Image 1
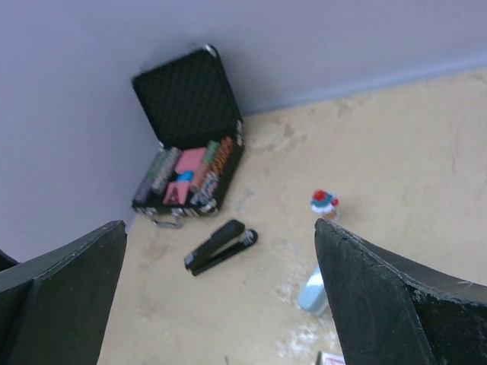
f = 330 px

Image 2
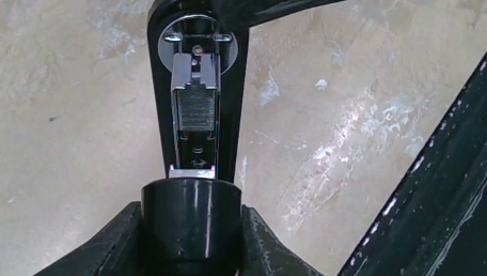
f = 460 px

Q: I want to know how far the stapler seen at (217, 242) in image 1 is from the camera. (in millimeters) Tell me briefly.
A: 599 mm or so.
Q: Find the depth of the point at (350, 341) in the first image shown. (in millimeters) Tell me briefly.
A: Roughly 107 mm.
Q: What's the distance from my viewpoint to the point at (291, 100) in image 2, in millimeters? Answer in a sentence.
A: The depth is 397 mm.
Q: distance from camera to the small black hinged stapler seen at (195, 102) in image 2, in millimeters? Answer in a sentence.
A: It's roughly 151 mm from the lens.
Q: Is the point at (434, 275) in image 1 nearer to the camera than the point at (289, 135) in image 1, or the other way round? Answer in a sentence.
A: I'd say the point at (434, 275) in image 1.
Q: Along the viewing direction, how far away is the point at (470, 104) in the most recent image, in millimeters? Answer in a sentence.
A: The camera is 428 mm from the point at (470, 104) in the most recent image.
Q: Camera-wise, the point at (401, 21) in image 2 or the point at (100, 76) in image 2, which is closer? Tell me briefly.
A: Should be the point at (100, 76) in image 2.
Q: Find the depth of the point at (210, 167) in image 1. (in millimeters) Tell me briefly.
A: 769 mm.
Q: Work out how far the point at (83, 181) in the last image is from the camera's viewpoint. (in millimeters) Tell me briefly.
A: 358 mm.
